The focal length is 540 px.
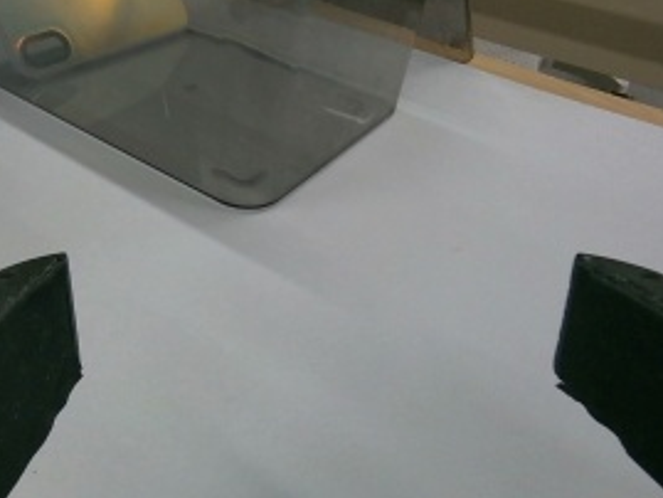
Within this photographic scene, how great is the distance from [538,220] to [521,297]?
0.062m

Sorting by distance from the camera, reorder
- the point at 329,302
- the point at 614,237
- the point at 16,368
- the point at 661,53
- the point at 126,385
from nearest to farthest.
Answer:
the point at 16,368 < the point at 126,385 < the point at 329,302 < the point at 614,237 < the point at 661,53

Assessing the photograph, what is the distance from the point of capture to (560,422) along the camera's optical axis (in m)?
0.190

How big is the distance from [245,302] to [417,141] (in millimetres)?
168

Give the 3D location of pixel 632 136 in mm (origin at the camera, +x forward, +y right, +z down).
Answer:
(369, 193, -73)

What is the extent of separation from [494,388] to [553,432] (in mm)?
22

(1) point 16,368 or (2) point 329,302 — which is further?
(2) point 329,302

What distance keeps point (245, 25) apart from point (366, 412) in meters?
0.145

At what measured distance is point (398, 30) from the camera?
0.287 m

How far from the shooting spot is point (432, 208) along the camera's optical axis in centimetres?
27.5

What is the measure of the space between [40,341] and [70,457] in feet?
0.310

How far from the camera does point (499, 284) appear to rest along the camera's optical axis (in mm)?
239

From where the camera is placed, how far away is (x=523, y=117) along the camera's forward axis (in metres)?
0.372

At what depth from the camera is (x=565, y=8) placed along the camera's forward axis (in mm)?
1309

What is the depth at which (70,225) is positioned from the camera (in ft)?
0.731

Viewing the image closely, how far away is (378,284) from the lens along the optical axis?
22.6cm

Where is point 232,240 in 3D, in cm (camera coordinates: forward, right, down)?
(23.3, -4.4, -0.4)

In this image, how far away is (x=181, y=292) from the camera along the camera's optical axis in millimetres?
204

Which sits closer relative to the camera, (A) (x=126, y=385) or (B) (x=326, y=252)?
(A) (x=126, y=385)

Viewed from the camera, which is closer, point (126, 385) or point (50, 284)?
point (50, 284)

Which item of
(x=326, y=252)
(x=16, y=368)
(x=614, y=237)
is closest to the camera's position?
(x=16, y=368)

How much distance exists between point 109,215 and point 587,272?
0.200m

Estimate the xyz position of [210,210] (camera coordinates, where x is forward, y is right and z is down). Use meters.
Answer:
(0.246, -0.057, -0.018)
